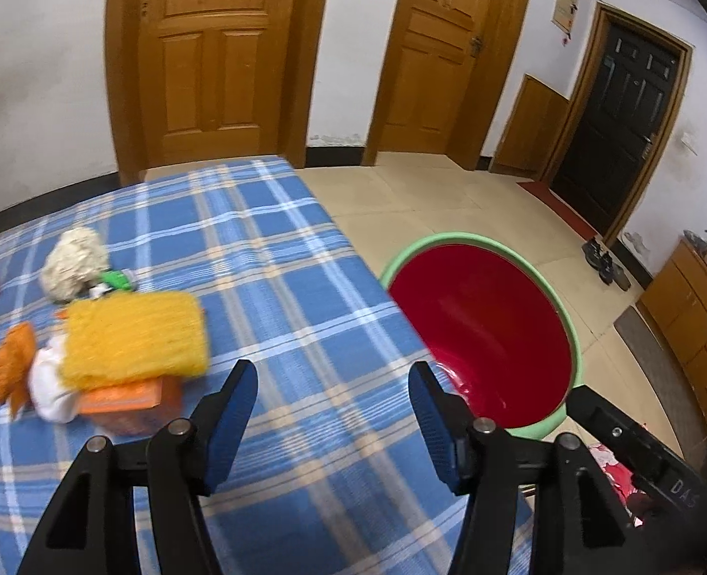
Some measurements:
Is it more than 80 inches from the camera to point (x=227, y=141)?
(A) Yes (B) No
B
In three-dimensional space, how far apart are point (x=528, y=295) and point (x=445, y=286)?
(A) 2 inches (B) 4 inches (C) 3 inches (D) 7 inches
B
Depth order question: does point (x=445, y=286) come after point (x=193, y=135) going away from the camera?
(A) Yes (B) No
B
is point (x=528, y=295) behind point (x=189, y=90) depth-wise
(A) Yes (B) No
B
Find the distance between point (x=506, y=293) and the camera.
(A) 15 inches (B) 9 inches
A
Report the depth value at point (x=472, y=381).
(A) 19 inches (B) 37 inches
A
